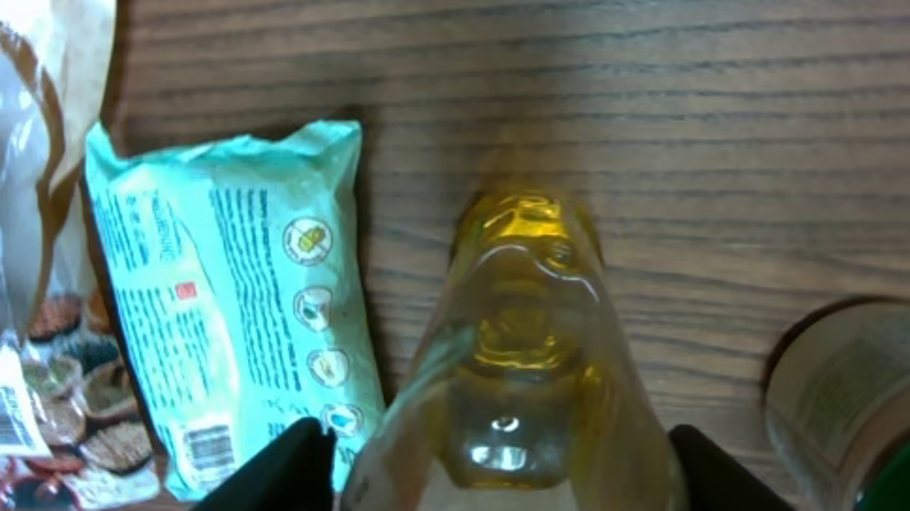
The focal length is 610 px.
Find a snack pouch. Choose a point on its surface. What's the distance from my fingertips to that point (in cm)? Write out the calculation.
Where the fingertips would meet: pixel (512, 455), depth: about 9.5 cm
Snack pouch: pixel (224, 215), depth: about 16.1 cm
Ahead = object depth - fingertip depth = 16.1 - 9.5 = 6.6 cm
Right of the fingertips: about -7.6 cm
Down from the fingertips: about -3.9 cm
Total distance = sqrt(ahead^2 + right^2 + down^2) = sqrt(6.6^2 + (-7.6)^2 + (-3.9)^2) = 10.8 cm
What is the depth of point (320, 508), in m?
0.078
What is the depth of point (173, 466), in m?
0.192
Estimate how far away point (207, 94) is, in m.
0.181
